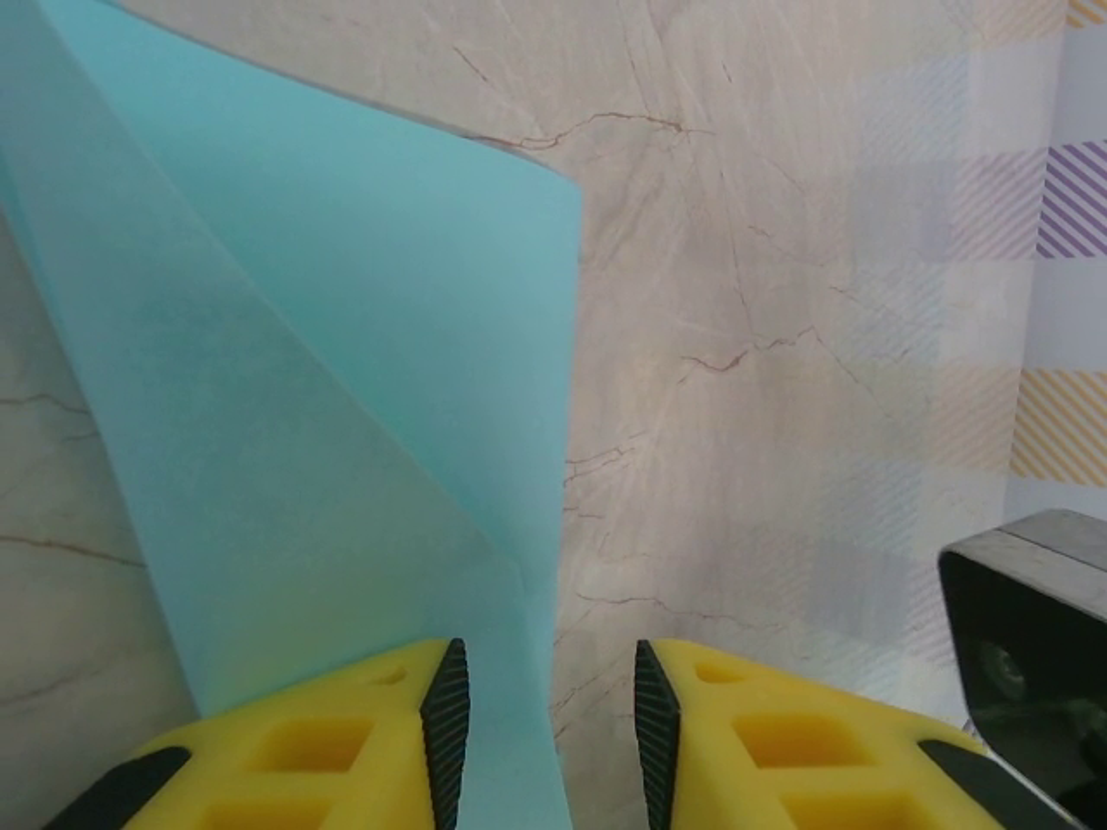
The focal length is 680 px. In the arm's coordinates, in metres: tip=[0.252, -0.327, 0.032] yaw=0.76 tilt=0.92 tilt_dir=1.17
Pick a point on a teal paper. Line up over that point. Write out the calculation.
Teal paper: pixel (305, 289)
Where the gripper would land: (465, 639)
Offset right in the picture ≈ -0.025 m
Offset up in the picture ≈ 0.051 m
Picture right, in the arm's axes = (cos(yaw), sin(yaw)) = (cos(0.76), sin(0.76)) = (0.725, 0.689)
Picture up, in the arm's axes = (-sin(yaw), cos(yaw)) = (-0.689, 0.725)
Move = offset right × picture right + offset up × picture up = -0.025 × (0.725, 0.689) + 0.051 × (-0.689, 0.725) = (-0.053, 0.020) m
New position = tip + move = (0.252, -0.327) + (-0.053, 0.020) = (0.199, -0.307) m
Distance to move = √((-0.053)² + 0.020²) = 0.057 m
Already lined up (within 0.02 m)? 0.057 ≥ 0.02, so no
